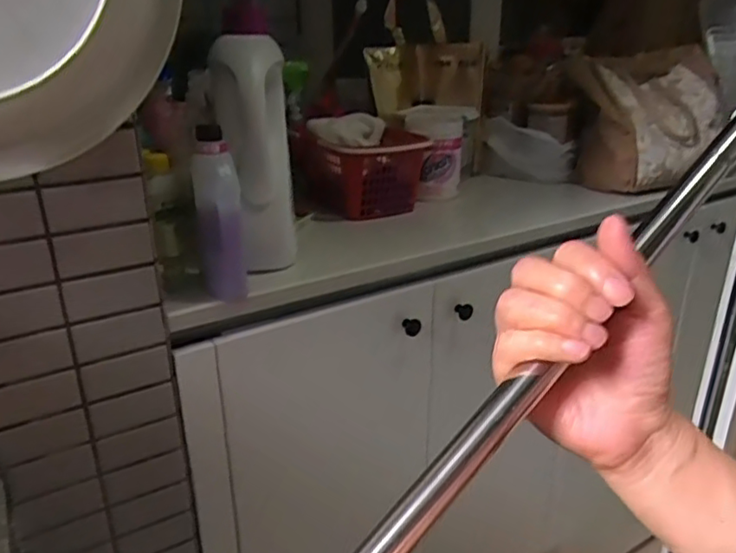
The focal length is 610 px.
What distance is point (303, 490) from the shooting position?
877mm

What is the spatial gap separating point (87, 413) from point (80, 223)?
0.714 feet

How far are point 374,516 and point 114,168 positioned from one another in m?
0.611

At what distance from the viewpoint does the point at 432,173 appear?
1072 millimetres

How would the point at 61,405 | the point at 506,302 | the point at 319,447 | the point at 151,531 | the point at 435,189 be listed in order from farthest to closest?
the point at 435,189 > the point at 319,447 > the point at 151,531 > the point at 61,405 > the point at 506,302

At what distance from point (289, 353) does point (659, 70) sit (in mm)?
950

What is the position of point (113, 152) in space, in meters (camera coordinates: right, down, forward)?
(-0.249, -0.122, 0.596)

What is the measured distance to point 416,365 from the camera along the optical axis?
900mm

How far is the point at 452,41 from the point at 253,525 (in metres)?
0.961

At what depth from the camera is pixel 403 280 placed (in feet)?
2.860

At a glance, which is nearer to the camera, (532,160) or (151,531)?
(151,531)

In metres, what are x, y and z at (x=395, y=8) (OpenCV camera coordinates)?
(0.054, -0.529, 1.203)

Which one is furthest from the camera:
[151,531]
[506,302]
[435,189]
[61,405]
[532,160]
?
[532,160]

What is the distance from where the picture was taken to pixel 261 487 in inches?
33.59

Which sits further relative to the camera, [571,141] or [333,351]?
[571,141]

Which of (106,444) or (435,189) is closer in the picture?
(106,444)

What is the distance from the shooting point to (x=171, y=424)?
731 mm

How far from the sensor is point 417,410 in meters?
0.904

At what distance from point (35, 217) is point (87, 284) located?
0.082 meters

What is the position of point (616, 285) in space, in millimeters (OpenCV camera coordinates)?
(113, 4, 278)

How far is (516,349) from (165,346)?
0.515 metres

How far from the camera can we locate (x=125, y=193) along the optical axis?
0.617m

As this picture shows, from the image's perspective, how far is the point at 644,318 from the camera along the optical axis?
29.7cm
